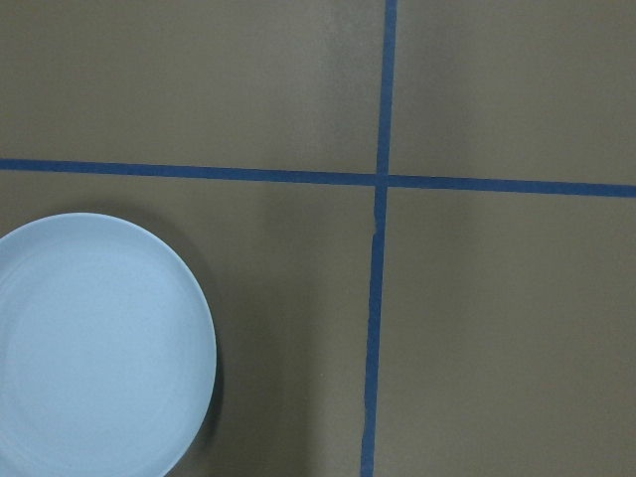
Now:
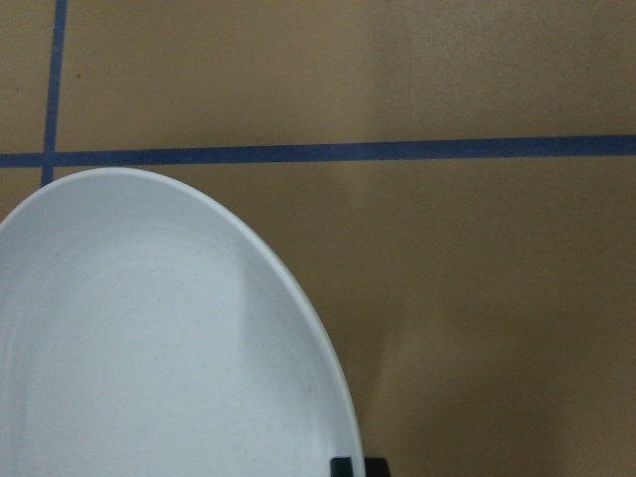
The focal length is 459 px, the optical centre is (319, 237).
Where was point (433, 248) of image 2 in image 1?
[207, 234]
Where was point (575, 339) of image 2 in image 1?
[284, 290]
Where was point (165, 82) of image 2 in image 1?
[33, 112]
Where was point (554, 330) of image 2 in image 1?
[273, 285]
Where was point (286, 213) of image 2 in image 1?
[114, 208]
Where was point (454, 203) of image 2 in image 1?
[221, 206]
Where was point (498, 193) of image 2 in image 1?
[247, 201]
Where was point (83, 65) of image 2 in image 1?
out of view
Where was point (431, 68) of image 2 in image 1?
[213, 121]
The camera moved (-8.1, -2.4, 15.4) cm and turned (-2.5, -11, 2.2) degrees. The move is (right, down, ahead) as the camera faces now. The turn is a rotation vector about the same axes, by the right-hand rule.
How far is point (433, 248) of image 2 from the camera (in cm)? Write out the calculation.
In image 1: (207, 234)
Lens distortion: small
Corrected for the turn = (207, 234) rotated by (2.5, 11, -2.2) degrees = (297, 217)
Shift in x = 297 - 433 = -136 px
Pixels from centre = 297 - 319 = -22 px
Depth = (focal length * move right - pixels from centre * move ahead) / shift = (459 * (-8.1) - (-22) * 15.4) / (-136) = (-3717.9 - (-338.8)) / (-136) = -3379.1 / (-136) = 24.8 cm
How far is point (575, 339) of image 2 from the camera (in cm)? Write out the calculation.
In image 1: (284, 290)
Lens distortion: small
Corrected for the turn = (284, 290) rotated by (2.5, 11, -2.2) degrees = (374, 270)
Shift in x = 374 - 575 = -201 px
Pixels from centre = 374 - 319 = 55 px
Depth = (focal length * move right - pixels from centre * move ahead) / shift = (459 * (-8.1) - 55 * 15.4) / (-201) = (-3717.9 - 847) / (-201) = -4564.9 / (-201) = 22.7 cm
